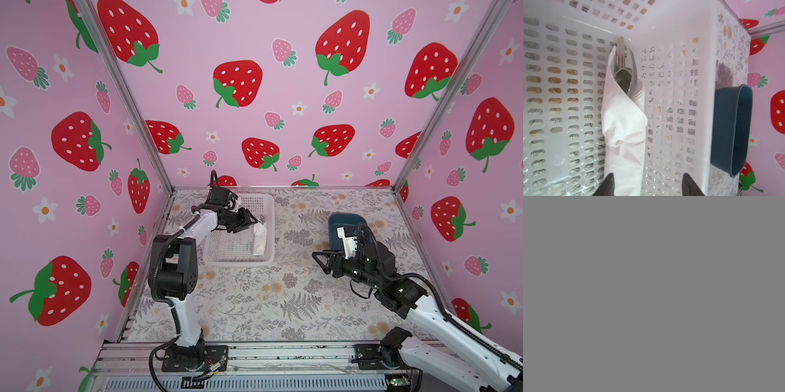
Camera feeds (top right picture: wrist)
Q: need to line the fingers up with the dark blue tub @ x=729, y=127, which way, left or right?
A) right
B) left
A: A
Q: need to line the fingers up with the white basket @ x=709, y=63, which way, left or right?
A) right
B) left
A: A
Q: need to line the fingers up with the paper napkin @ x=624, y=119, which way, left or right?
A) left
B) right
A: A
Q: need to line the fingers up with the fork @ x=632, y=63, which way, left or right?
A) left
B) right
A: A
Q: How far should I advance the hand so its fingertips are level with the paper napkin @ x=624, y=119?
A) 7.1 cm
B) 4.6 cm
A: A
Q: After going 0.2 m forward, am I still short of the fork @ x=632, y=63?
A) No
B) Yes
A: A
